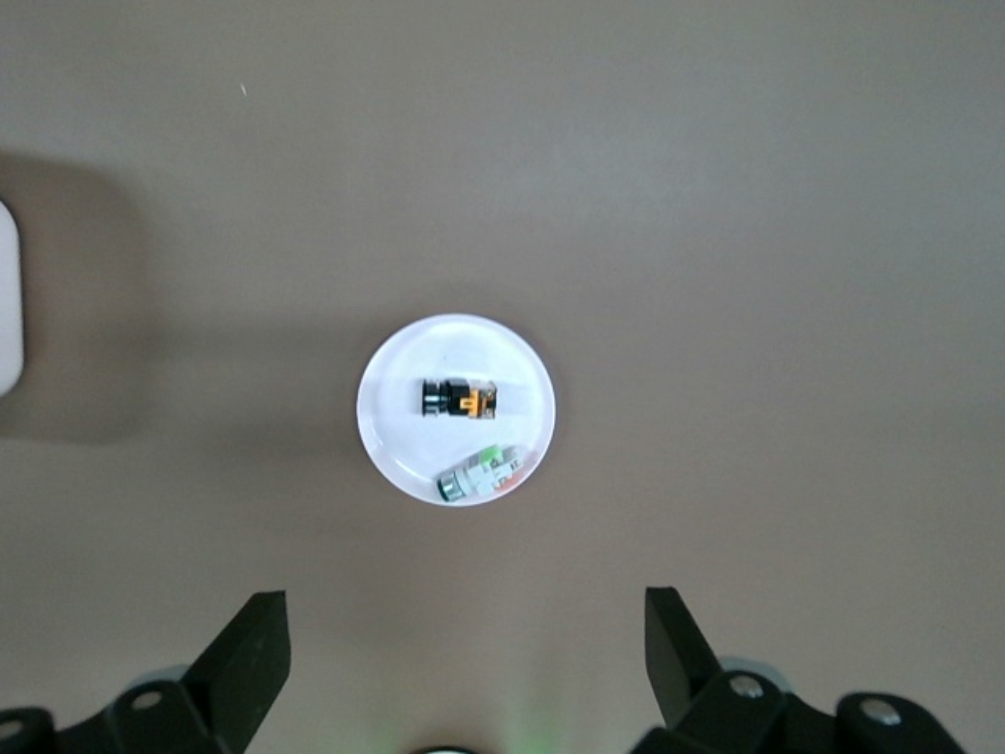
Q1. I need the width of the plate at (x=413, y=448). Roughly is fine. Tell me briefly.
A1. Probably around 7in.

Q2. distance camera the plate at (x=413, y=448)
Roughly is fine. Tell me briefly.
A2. Around 23in.

